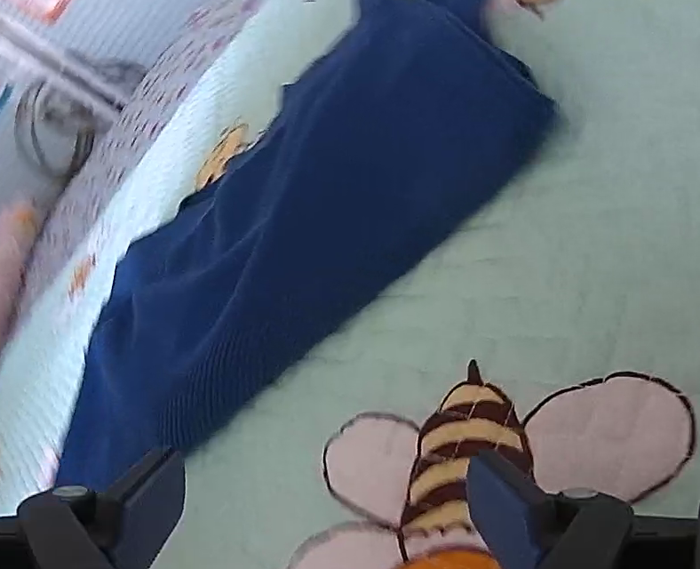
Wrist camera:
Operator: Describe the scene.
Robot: A dark blue piece of fabric, partly ribbed, lies across a pale green quilted cover decorated with a striped bee. Two dark gripper fingers are visible at the bottom edge. The background at the upper left is blurry, with a patterned fabric and a looped cable-like item.
Operator: What's the spatial distance between the spot at (258, 549) and the embroidered bee at (443, 472), in cm?
Robot: 10.7 cm.
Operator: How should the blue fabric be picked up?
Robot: Pinch a raised fold or edge gently and lift slowly, without catching the cover beneath.
Operator: Could you tell me how far apart the spot at (386, 220) and the spot at (314, 287) really are, in cm?
Robot: 4.9 cm.
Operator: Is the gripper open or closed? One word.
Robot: Open
Operator: What's the as-the-crow-flies distance from the spot at (513, 111) to the spot at (249, 410), in cm?
Robot: 19.8 cm.
Operator: What's the spatial distance between the spot at (564, 28) and the spot at (695, 330), in cm?
Robot: 18.2 cm.
